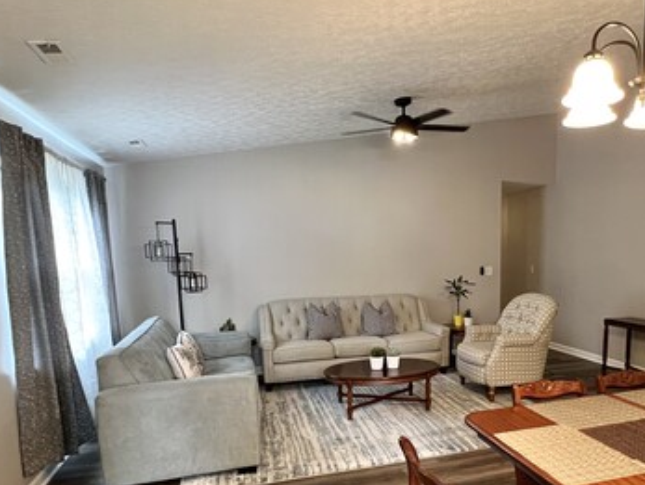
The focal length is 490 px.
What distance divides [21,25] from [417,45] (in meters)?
2.11

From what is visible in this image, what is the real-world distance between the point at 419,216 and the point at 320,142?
1479mm

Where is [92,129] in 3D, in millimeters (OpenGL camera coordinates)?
(-1802, 849, -4561)

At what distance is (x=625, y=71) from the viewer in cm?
448

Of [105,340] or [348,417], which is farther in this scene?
[105,340]

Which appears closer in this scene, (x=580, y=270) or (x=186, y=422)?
(x=186, y=422)

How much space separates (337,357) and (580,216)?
363cm

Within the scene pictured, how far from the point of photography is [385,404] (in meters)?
4.39

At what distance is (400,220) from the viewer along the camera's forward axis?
6219mm

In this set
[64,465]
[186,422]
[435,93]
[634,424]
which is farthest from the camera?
[435,93]

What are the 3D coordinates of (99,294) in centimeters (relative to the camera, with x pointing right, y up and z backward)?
(-200, -54, -490)

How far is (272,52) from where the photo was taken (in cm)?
331

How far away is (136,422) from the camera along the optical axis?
3048 mm

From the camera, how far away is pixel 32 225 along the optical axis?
11.4ft

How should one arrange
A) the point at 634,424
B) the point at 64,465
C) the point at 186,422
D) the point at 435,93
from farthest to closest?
the point at 435,93 → the point at 64,465 → the point at 186,422 → the point at 634,424

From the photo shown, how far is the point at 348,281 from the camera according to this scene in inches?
241

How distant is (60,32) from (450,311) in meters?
4.90

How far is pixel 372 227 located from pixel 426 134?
132cm

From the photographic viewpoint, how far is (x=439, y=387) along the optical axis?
15.8ft

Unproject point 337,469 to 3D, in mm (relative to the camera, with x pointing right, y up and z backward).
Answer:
(107, -1528, -3106)

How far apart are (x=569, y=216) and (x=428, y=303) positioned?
223cm

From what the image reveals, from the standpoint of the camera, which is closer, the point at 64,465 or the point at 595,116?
the point at 595,116

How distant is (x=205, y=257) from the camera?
6047 mm
